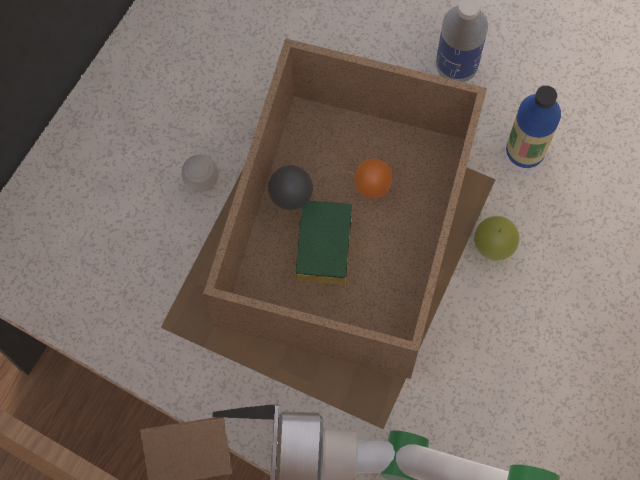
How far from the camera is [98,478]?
1.258 meters

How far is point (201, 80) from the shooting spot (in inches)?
78.62

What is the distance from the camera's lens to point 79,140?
6.450ft

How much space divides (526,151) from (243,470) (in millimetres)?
913

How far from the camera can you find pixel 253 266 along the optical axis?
189.2 cm

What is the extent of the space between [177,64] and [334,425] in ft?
2.064

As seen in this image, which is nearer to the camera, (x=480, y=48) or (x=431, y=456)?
(x=431, y=456)

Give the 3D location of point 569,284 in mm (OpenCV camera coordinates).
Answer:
(373, 67, 1884)

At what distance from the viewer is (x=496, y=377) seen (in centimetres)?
184.0

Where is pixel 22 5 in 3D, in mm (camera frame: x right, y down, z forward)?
(-406, -320, 1719)

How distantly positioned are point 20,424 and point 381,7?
1.027 m

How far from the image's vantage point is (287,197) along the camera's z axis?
1833 mm

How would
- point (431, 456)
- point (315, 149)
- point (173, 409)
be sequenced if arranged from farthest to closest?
point (315, 149) → point (173, 409) → point (431, 456)

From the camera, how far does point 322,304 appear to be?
187.2 cm

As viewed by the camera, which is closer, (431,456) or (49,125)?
(431,456)

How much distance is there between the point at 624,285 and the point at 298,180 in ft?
1.682

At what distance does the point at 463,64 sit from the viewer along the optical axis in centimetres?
193.0
